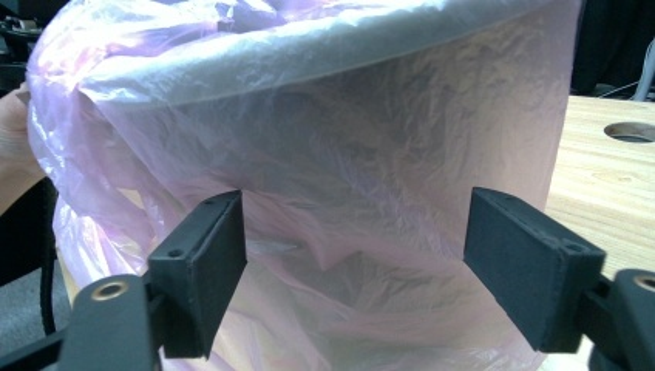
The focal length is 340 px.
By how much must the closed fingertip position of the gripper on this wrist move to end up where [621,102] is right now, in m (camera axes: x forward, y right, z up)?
(0.302, 0.358, 0.109)

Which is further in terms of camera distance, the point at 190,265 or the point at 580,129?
the point at 580,129

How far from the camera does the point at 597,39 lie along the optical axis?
166.7 cm

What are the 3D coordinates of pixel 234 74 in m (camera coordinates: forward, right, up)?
(0.082, -0.023, 0.027)

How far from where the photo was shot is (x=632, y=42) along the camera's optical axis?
64.42 inches

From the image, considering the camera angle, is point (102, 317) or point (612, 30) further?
point (612, 30)

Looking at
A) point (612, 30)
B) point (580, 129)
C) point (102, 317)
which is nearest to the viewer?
point (102, 317)

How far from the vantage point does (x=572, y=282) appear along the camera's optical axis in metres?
0.062

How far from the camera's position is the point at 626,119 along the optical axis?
382 millimetres

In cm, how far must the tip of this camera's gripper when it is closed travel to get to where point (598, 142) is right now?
37.4

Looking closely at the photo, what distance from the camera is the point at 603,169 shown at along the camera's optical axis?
1.042ft

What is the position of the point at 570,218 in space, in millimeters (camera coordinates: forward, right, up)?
(276, 202, -28)

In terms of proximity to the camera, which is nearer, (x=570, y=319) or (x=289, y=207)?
(x=570, y=319)

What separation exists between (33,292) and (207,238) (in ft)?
5.824

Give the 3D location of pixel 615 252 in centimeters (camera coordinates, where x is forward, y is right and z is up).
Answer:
(24.1, 20.9, -4.9)

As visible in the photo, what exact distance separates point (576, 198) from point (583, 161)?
66mm

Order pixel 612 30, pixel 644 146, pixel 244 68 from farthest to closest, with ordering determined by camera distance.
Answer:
pixel 612 30
pixel 644 146
pixel 244 68

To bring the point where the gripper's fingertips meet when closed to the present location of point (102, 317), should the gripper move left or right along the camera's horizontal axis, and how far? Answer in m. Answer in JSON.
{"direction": "left", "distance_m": 0.043}

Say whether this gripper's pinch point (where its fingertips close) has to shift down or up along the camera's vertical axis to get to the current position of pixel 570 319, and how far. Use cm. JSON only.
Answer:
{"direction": "down", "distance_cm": 1.9}

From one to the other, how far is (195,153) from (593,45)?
2228 mm

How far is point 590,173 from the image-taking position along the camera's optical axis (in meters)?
0.316

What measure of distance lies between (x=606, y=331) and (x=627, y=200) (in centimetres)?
30.5

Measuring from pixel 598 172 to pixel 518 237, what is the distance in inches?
12.82

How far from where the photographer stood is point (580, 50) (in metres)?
1.749

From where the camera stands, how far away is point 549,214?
0.284 m

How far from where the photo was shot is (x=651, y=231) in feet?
0.822

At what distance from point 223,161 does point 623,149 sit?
412 millimetres
